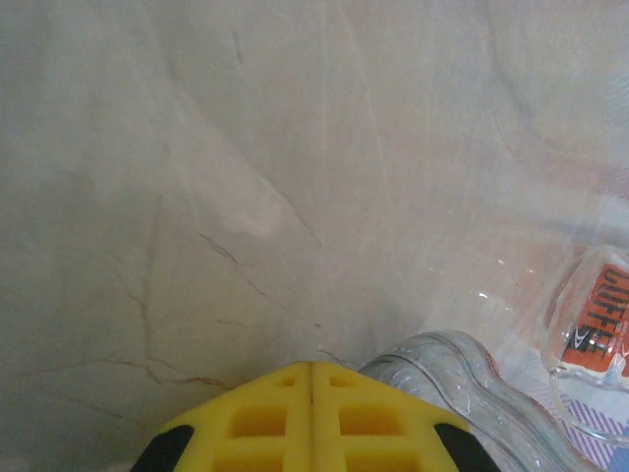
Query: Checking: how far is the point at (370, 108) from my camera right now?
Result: 9.1 centimetres.
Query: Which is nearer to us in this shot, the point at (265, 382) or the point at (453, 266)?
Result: The point at (265, 382).
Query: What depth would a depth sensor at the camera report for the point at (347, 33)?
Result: 7.9 centimetres.
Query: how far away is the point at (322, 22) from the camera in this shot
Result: 7.4 centimetres.
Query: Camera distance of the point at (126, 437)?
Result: 7.3 centimetres.
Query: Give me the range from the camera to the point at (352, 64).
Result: 8.3 centimetres.
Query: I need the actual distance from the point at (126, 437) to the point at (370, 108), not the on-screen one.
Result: 8.7 centimetres.
